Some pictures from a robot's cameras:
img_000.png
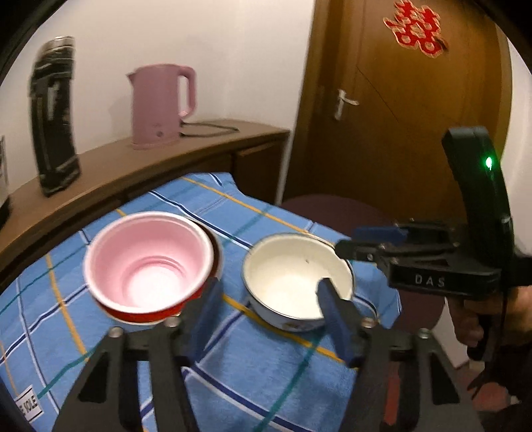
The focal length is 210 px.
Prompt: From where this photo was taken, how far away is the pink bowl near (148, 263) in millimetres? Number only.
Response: 196

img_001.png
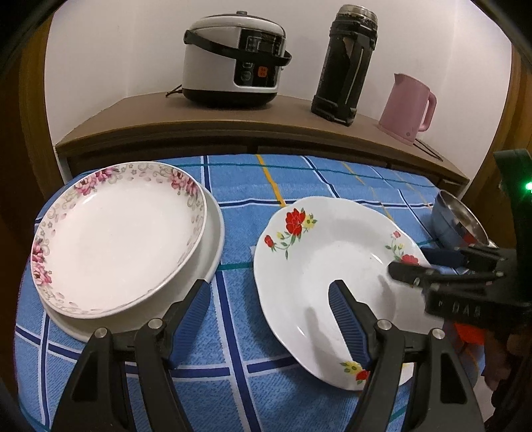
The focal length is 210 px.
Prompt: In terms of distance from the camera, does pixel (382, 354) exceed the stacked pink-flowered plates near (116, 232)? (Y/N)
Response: N

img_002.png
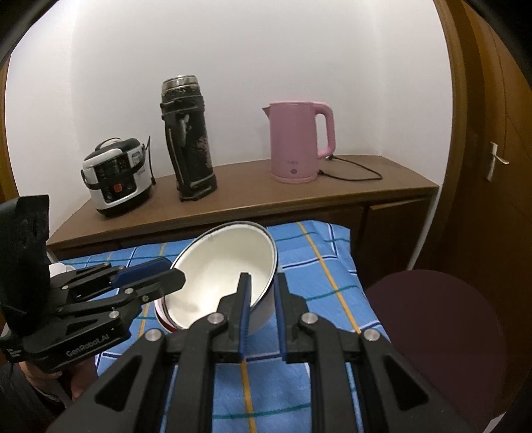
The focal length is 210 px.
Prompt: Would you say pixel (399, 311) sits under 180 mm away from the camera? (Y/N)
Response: N

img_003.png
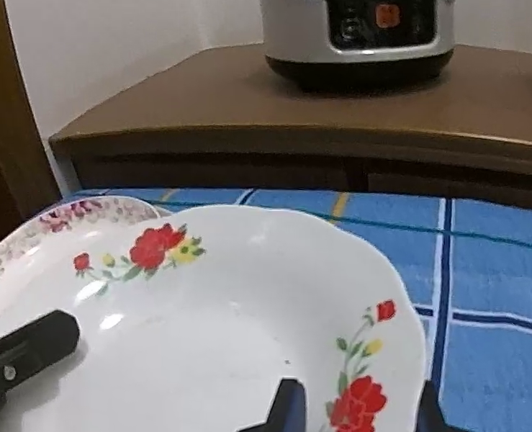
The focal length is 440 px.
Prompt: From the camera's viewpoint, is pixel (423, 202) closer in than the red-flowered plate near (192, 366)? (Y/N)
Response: N

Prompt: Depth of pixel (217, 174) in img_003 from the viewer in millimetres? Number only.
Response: 434

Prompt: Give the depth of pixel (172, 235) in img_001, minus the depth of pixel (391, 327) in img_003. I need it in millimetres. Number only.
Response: 40

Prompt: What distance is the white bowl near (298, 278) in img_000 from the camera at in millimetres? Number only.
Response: 232

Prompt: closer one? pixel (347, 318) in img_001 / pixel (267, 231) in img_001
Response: pixel (347, 318) in img_001

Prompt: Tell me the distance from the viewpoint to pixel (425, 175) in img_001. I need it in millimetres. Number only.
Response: 497

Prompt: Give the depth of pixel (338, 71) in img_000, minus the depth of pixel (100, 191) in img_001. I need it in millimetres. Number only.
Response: 543

